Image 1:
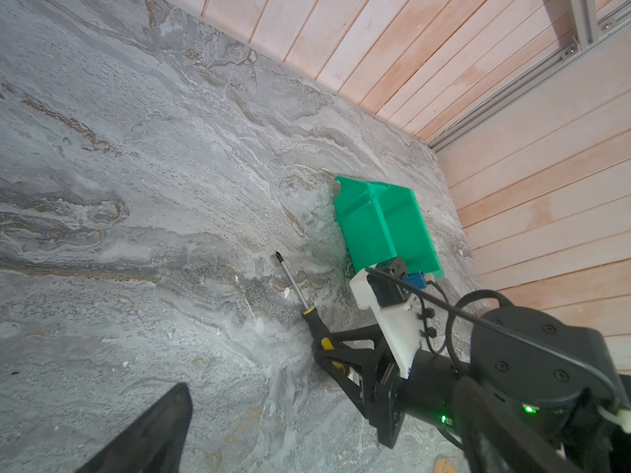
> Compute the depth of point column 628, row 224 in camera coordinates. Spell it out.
Five hundred thirty millimetres
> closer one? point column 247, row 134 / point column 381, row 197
Point column 247, row 134
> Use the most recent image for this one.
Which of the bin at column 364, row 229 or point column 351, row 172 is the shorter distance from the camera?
The bin at column 364, row 229
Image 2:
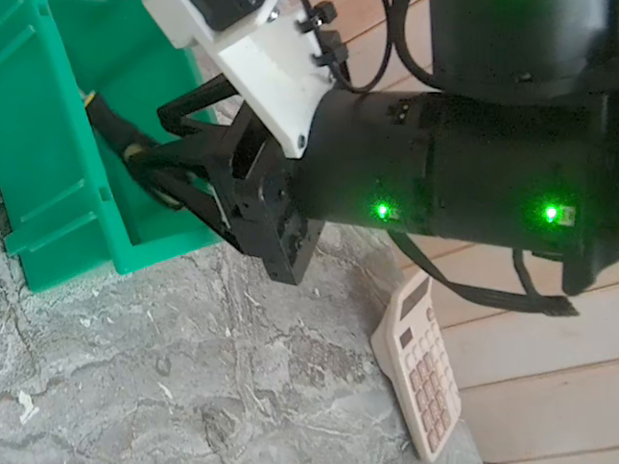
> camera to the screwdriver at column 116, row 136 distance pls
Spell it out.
Three hundred thirty-seven millimetres
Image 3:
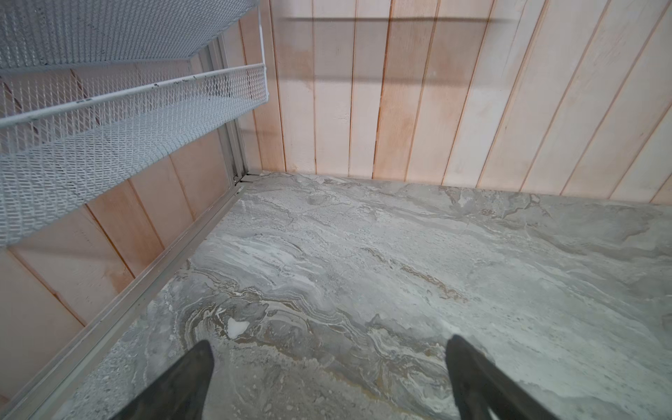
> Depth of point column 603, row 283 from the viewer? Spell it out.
Two hundred fifty-nine millimetres
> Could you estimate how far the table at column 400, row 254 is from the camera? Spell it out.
Two hundred ninety-five millimetres
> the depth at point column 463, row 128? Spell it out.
Four hundred thirteen millimetres
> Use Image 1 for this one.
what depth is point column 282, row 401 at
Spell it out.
Two hundred sixty-seven millimetres
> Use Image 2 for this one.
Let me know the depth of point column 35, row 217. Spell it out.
Three hundred six millimetres
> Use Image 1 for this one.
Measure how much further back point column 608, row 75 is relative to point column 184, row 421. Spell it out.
Four hundred sixty-six millimetres
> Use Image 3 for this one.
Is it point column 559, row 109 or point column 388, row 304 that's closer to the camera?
Point column 388, row 304
